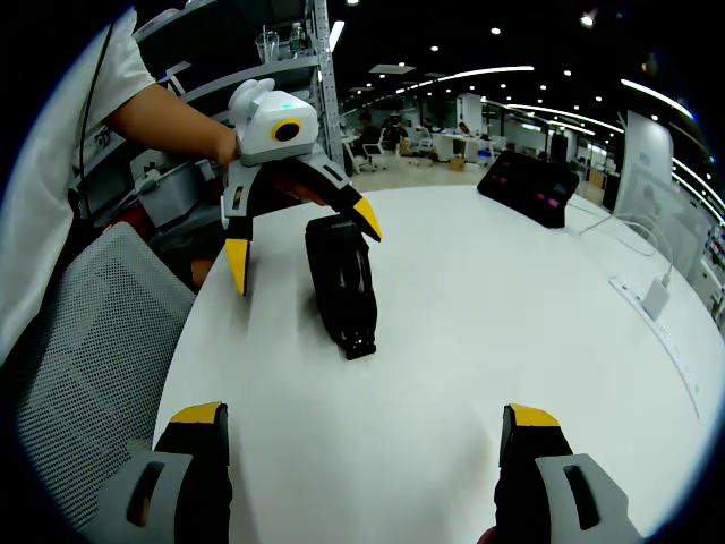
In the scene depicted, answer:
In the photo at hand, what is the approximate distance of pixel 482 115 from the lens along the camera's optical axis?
4.099 metres

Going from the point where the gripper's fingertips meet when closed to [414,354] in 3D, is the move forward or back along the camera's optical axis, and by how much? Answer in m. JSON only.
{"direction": "forward", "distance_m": 0.061}

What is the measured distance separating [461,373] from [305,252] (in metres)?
0.267

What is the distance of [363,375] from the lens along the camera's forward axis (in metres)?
0.174

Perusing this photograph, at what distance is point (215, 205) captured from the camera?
3.273ft

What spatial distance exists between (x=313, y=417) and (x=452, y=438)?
0.095 meters

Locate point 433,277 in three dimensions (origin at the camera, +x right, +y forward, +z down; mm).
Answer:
(76, 264, -12)

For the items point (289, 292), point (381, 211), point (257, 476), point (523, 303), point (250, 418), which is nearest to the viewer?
point (257, 476)

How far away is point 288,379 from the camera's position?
175 millimetres

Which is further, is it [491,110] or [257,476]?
[491,110]

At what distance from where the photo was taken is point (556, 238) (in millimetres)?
319

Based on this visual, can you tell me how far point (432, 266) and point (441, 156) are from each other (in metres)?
4.760

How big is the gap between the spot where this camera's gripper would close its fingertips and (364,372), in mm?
52

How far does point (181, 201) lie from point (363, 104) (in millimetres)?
5426

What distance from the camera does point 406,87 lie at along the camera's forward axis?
14.012 ft

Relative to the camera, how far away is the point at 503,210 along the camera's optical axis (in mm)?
421

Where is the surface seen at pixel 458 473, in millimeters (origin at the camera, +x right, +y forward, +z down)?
(56, 105, 112)

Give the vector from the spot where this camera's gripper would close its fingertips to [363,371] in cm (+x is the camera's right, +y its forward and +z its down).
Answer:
(-0.6, 5.2, 0.3)

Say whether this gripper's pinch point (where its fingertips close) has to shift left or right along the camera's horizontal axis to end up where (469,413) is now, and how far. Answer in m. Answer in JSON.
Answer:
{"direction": "right", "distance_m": 0.067}

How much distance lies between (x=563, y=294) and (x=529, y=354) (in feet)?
0.386

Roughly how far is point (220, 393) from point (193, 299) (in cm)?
18.9

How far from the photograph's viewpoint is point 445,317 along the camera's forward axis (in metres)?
0.213

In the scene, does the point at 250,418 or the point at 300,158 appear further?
the point at 300,158

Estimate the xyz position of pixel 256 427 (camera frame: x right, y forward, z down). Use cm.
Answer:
(-8.0, 14.0, 10.2)

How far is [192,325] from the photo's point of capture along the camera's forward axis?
23.3 cm

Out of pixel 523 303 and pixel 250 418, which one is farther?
pixel 523 303

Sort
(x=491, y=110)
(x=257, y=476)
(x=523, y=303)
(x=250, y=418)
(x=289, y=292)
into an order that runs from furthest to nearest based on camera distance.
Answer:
(x=491, y=110) > (x=289, y=292) > (x=523, y=303) > (x=250, y=418) > (x=257, y=476)
